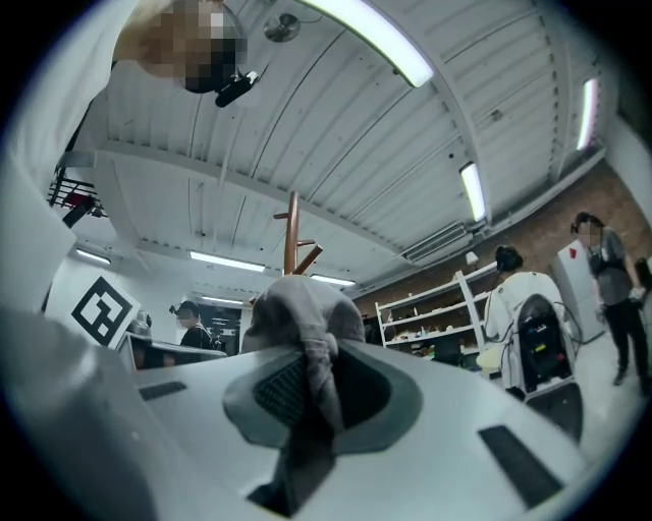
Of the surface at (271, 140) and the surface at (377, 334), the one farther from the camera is the surface at (377, 334).
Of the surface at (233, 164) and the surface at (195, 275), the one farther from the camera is the surface at (195, 275).
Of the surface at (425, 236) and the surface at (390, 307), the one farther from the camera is the surface at (390, 307).
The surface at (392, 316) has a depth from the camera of 11.0 feet.
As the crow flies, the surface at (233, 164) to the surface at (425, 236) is 11.0 feet.
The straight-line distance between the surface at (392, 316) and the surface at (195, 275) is 16.2 feet.
